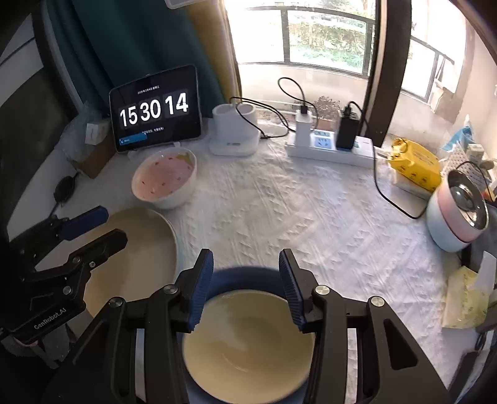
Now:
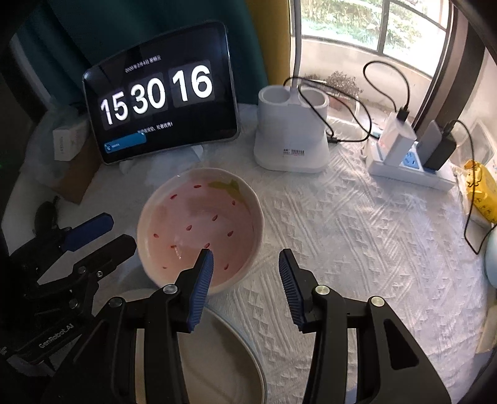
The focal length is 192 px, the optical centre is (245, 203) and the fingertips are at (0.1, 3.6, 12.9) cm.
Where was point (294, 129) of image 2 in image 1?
[233, 130]
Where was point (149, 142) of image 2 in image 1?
[148, 140]
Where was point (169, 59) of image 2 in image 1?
[164, 88]
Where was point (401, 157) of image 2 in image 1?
[307, 139]
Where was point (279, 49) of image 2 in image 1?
[227, 78]
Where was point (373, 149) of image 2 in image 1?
[290, 138]
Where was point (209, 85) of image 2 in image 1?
[186, 105]
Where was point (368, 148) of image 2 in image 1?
[288, 138]
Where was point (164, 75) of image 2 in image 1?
[160, 98]
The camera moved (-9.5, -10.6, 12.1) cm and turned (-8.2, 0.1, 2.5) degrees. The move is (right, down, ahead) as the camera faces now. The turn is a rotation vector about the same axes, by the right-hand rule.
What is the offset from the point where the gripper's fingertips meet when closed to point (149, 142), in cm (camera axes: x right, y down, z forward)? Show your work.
Same point in image 1: (148, 140)
Lens distortion: too large to triangulate
Depth by eye ≈ 25.6 cm
Right of the camera ≈ -14.7 cm
Down from the camera ≈ -9.2 cm
Offset = (right, down, depth) - fingertips = (-14.7, -9.2, 25.6) - (0.1, 3.6, 12.9) = (-14.8, -12.8, 12.7) cm
If I closed now, would that point be between the fingertips? no
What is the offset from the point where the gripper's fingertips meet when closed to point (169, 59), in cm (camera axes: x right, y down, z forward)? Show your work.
Same point in image 1: (164, 88)
Lens distortion: too large to triangulate
Depth by eye ≈ 18.9 cm
Right of the camera ≈ -10.3 cm
Down from the camera ≈ -19.3 cm
Offset = (right, down, depth) - fingertips = (-10.3, -19.3, 18.9) - (0.1, 3.6, 12.9) = (-10.4, -22.9, 6.0) cm
If I closed now, would that point be between the fingertips? no
